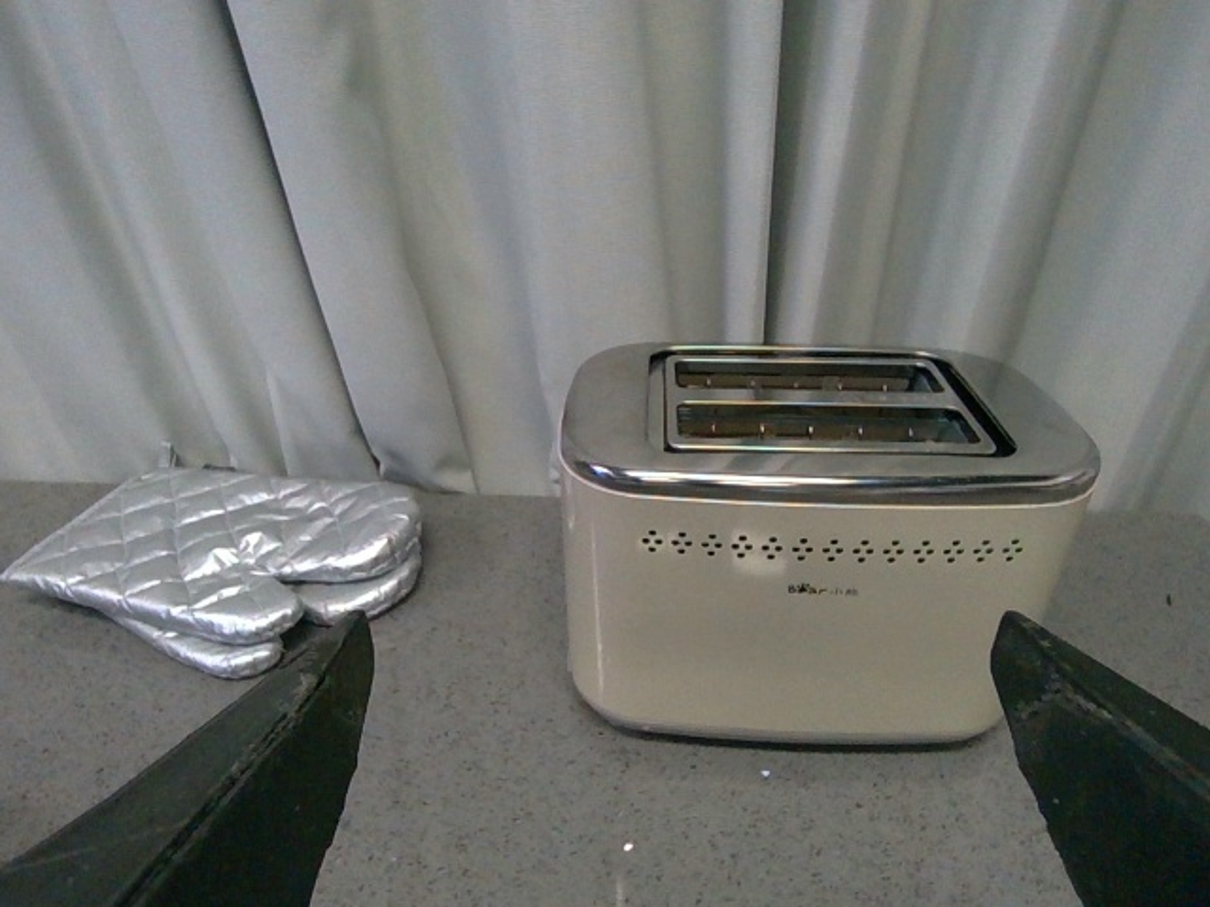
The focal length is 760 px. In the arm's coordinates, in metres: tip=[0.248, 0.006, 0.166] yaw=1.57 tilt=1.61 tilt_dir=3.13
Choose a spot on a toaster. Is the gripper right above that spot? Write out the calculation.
Toaster: pixel (815, 550)
Spot straight below the gripper: below the picture
Gap right in the picture ≈ 0.082 m
Gap up in the picture ≈ 0.199 m
Picture right, in the arm's axes = (cos(yaw), sin(yaw)) = (cos(1.57), sin(1.57)) = (0.001, 1.000)
Picture up, in the arm's axes = (-sin(yaw), cos(yaw)) = (-1.000, 0.001)
Move = gap right × picture right + gap up × picture up = 0.082 × (0.001, 1.000) + 0.199 × (-1.000, 0.001) = (-0.199, 0.082) m
Target = tip + move = (0.248, 0.006) + (-0.199, 0.082) = (0.049, 0.088) m
Length of the move = √((-0.199)² + 0.082²) = 0.215 m
Lined up (within 0.02 m)? 0.215 ≥ 0.02, so no
